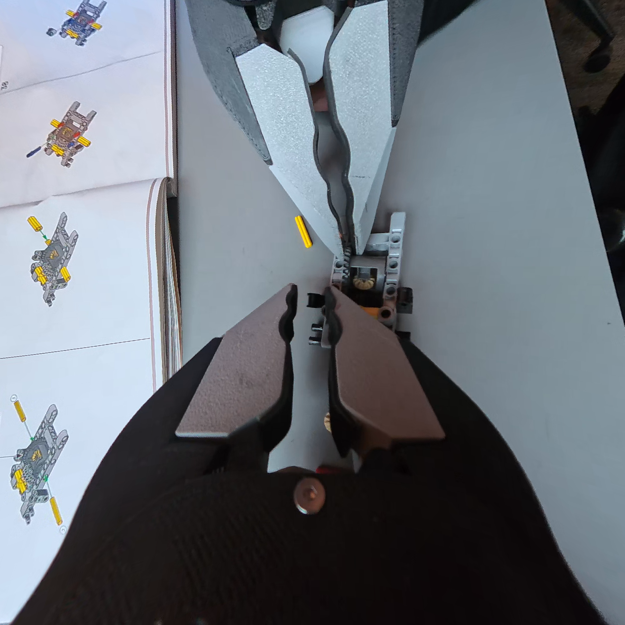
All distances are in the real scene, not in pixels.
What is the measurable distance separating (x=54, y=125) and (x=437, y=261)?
1.073ft

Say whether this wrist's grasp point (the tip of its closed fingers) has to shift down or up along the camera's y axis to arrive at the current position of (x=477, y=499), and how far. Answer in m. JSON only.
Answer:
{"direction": "down", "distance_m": 0.053}

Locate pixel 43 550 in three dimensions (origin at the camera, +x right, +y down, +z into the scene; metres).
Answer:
(-0.158, 0.139, 0.154)

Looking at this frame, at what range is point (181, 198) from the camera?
0.197m

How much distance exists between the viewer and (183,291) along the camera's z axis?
0.592 feet

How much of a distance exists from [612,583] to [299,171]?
0.242m

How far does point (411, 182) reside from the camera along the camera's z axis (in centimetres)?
17.7

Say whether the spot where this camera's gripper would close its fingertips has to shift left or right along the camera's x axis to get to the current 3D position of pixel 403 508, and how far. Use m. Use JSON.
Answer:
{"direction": "right", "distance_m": 0.017}

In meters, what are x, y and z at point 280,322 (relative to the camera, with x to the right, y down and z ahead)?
(-0.012, 0.004, 0.102)

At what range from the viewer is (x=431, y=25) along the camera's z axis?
0.194 meters

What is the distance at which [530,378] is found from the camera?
0.144 m

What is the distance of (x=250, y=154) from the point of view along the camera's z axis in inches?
7.74

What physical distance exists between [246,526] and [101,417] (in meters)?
0.170

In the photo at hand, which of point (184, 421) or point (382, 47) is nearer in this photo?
point (184, 421)

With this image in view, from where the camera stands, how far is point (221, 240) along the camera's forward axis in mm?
185

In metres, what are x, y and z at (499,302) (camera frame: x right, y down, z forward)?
(0.110, -0.006, 0.154)

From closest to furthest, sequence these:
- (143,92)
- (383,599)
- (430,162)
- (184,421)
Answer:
(383,599)
(184,421)
(430,162)
(143,92)

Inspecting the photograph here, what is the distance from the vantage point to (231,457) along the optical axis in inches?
2.33

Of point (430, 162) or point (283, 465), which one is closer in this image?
point (283, 465)

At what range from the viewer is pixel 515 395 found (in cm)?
14.3

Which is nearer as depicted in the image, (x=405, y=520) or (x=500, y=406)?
(x=405, y=520)

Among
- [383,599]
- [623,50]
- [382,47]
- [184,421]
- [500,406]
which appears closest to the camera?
[383,599]

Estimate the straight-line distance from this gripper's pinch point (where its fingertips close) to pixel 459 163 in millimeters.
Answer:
132

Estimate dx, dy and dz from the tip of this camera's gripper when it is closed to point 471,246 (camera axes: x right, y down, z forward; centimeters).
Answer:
(9.9, -2.6, 1.1)

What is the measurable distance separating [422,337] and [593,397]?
90mm

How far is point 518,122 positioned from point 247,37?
0.179 m

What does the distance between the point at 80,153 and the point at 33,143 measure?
0.164ft
